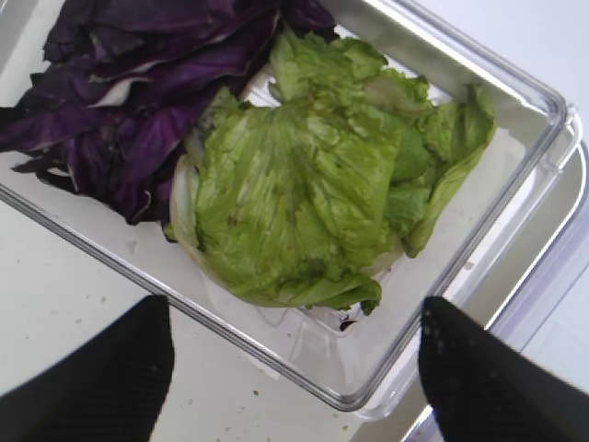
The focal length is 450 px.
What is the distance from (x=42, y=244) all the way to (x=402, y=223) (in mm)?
171

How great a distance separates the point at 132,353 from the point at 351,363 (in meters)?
0.147

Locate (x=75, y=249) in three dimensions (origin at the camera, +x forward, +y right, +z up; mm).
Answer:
(219, -108, -20)

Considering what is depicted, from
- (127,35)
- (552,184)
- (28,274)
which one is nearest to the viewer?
(552,184)

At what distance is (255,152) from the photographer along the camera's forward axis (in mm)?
182

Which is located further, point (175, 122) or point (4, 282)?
point (4, 282)

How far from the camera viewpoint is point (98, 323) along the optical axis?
0.224 m

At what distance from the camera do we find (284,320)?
0.717 feet

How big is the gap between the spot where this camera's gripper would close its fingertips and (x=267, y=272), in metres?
0.063

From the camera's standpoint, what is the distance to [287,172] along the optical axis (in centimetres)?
18.2

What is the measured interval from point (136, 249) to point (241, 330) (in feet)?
0.211

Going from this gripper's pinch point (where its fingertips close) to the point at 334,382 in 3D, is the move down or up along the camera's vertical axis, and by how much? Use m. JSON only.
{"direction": "down", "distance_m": 0.053}

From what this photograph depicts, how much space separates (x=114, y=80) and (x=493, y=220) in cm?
16.6

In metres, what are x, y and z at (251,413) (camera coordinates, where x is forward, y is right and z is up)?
(0.226, -0.023, -0.103)

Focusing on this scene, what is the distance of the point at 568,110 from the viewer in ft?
0.500

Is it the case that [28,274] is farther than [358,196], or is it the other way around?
[28,274]

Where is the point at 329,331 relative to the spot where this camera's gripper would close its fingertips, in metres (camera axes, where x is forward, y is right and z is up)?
(0.098, 0.016, -0.027)

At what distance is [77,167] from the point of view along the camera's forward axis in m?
0.190

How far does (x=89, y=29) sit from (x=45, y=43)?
0.063 feet

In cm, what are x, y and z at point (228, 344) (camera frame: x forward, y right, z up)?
(22.2, -3.4, -6.8)

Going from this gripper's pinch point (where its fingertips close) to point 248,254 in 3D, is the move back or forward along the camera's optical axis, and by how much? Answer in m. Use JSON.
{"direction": "forward", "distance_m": 0.061}

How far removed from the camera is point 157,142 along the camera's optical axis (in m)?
0.187

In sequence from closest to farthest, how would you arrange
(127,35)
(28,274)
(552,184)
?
(552,184) < (127,35) < (28,274)

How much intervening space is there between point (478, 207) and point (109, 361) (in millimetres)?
171

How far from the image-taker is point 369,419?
6.67 inches

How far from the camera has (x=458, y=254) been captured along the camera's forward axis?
20.9 centimetres

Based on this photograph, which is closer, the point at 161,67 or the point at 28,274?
the point at 161,67
